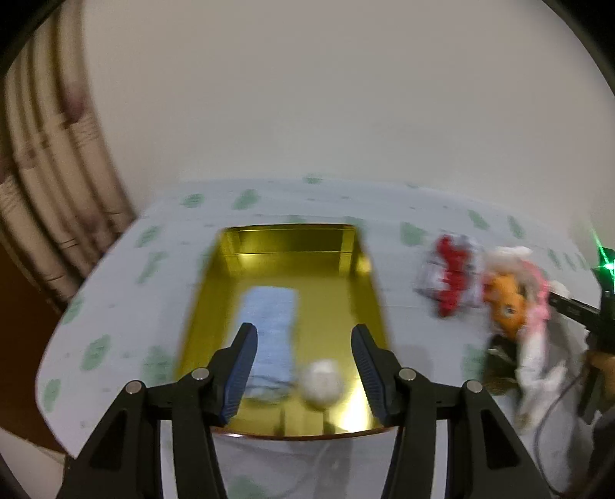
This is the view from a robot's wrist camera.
what depth is the spot at pixel (x=335, y=66) at
Answer:
approx. 12.3 inches
Give me the direct distance from the toffee tin @ (x=345, y=245) to the gold tin @ (x=356, y=277).
Answer:
approx. 2.0 inches
Please determine how far apart the plain wall @ (x=326, y=96) and the spot at pixel (x=362, y=322) are.
Answer:
approx. 15.6 inches
What's the depth of the toffee tin @ (x=345, y=245) in this frame?
Answer:
approx. 12.2 inches
Tell me the distance from the camera to the gold tin @ (x=356, y=277).
Answer:
approx. 11.0 inches
What's the z-distance of the plain wall @ (x=326, y=96) from the camera?
Answer:
approx. 14.1 inches
Estimate the real-world distance between the spot at pixel (x=265, y=308) and the spot at pixel (x=308, y=124).
Answer:
approx. 14.4 inches
